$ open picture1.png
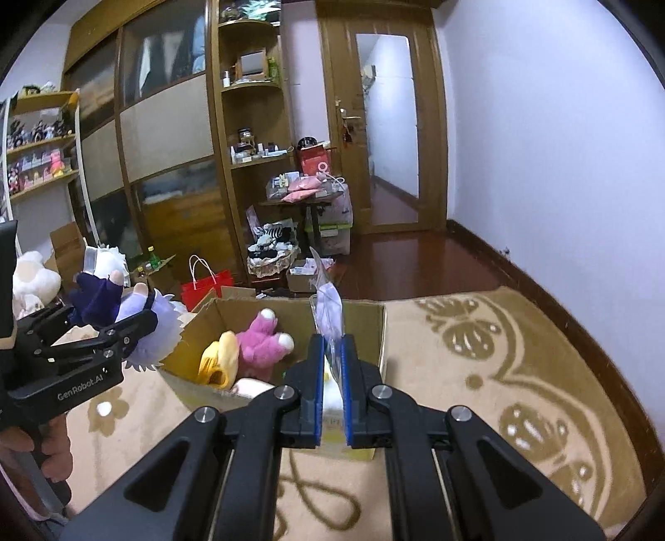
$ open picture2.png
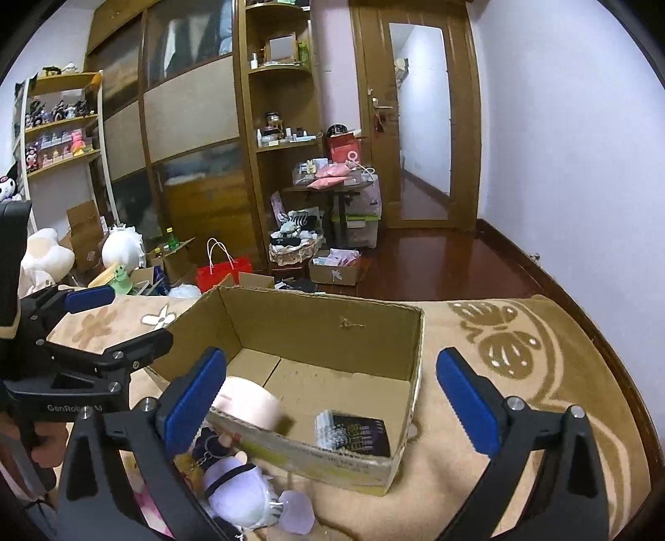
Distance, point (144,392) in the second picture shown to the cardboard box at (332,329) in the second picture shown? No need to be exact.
roughly 0.29 meters
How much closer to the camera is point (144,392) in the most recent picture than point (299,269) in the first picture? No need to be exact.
1.08 meters
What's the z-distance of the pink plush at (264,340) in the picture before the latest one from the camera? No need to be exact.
roughly 0.30 meters
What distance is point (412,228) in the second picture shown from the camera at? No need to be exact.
roughly 1.96 meters
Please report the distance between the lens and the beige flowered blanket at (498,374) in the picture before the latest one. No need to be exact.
roughly 0.28 meters
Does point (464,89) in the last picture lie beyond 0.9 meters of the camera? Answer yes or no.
yes
